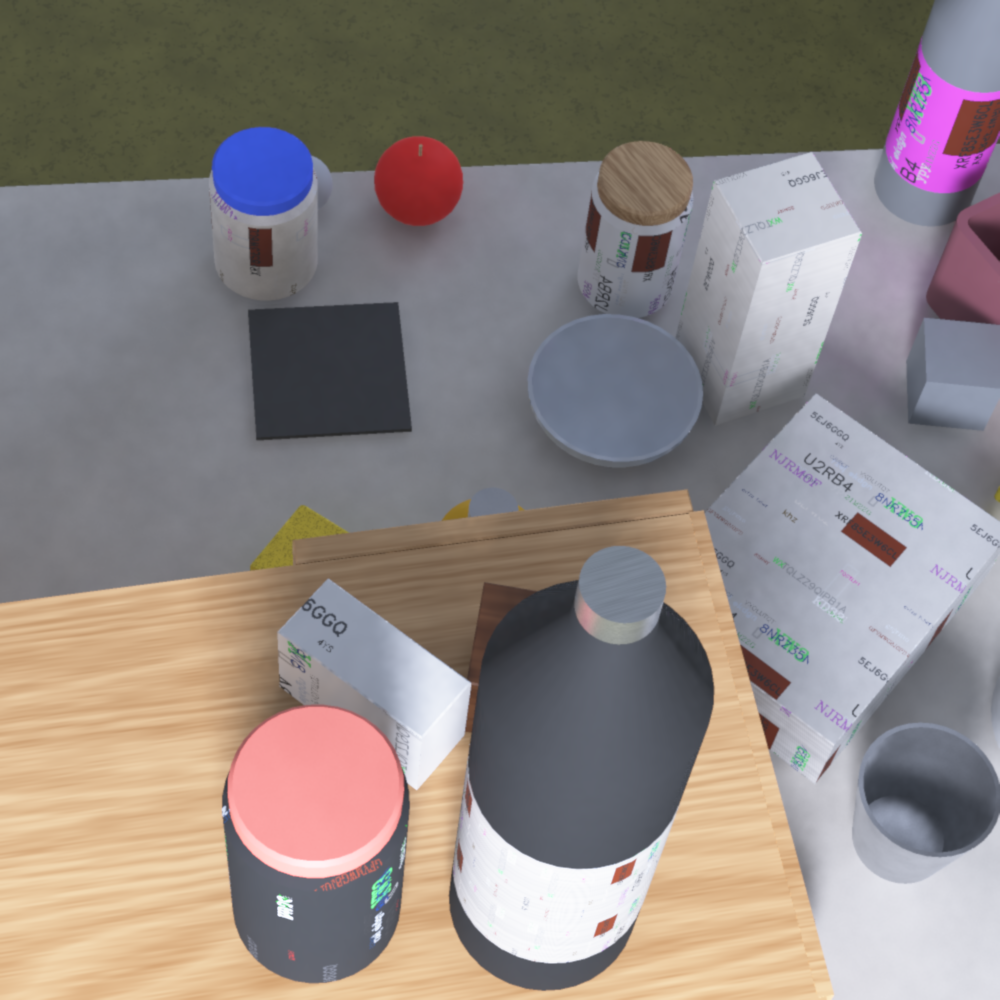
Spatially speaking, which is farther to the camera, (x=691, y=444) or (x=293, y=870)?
(x=691, y=444)

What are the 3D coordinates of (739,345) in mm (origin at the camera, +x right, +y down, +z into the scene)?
(158, -102, 1423)

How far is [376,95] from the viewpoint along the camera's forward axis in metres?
2.420

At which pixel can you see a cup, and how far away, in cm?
(922, 801), 136.8 cm

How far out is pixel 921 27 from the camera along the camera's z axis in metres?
2.531

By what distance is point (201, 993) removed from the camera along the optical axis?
38.12 inches

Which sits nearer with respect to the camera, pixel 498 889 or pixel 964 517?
pixel 498 889

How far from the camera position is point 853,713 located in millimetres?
1334

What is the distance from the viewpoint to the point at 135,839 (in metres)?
1.003

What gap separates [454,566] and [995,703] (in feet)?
1.555

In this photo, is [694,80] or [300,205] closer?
[300,205]

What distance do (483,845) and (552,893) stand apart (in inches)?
1.34

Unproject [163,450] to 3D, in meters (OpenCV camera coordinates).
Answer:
(-0.229, -0.034, 1.467)

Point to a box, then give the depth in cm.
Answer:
[374,677], 98.7 cm

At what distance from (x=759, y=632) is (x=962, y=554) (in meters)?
0.150

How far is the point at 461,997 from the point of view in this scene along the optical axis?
3.201 feet

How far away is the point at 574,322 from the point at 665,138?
96.9 centimetres

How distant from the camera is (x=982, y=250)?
4.888 ft

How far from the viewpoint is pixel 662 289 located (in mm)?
1526
